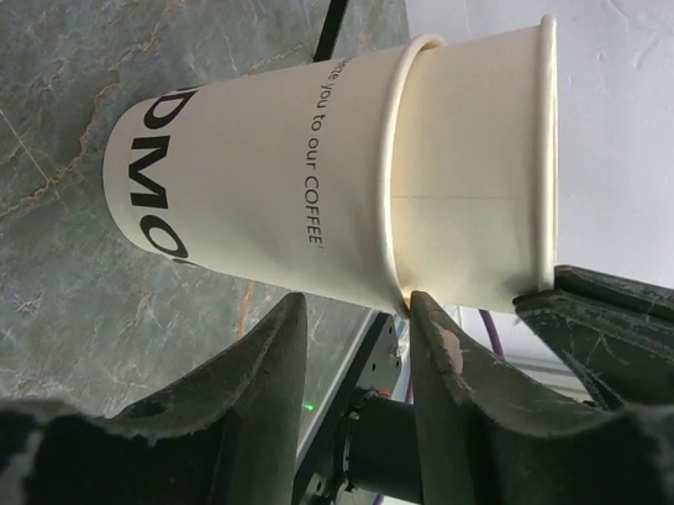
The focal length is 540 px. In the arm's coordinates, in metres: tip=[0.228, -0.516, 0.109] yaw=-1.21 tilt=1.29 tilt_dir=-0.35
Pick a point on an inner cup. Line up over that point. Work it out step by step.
Inner cup: at (474, 163)
Spot straight below the gripper: (355, 305)
Error right in the image ≈ -0.011 m (measured parallel to the ground, though from here the point appears right of the landing spot)
Error up in the image ≈ 0.037 m
Image right, in the arm's axes = (cos(yaw), sin(yaw)) = (cos(-1.21), sin(-1.21)) = (0.353, -0.936)
Image up, in the arm's axes = (-sin(yaw), cos(yaw)) = (0.936, 0.353)
Move = error right × image right + error up × image up = -0.011 × (0.353, -0.936) + 0.037 × (0.936, 0.353) = (0.031, 0.023) m
Target = tip + move = (0.228, -0.516) + (0.031, 0.023) = (0.259, -0.493) m
Distance to move = √(0.031² + 0.023²) = 0.039 m
Already lined up (within 0.02 m)? 0.039 ≥ 0.02, so no
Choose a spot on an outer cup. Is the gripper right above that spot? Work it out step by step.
Outer cup: at (252, 200)
Spot straight below the gripper: (355, 305)
Error right in the image ≈ -0.007 m
Error up in the image ≈ 0.029 m
Image right, in the arm's axes = (cos(yaw), sin(yaw)) = (cos(-1.21), sin(-1.21)) = (0.353, -0.936)
Image up, in the arm's axes = (-sin(yaw), cos(yaw)) = (0.936, 0.353)
Move = error right × image right + error up × image up = -0.007 × (0.353, -0.936) + 0.029 × (0.936, 0.353) = (0.025, 0.017) m
Target = tip + move = (0.228, -0.516) + (0.025, 0.017) = (0.253, -0.499) m
Distance to move = √(0.025² + 0.017²) = 0.030 m
Lined up (within 0.02 m)? 0.030 ≥ 0.02, so no
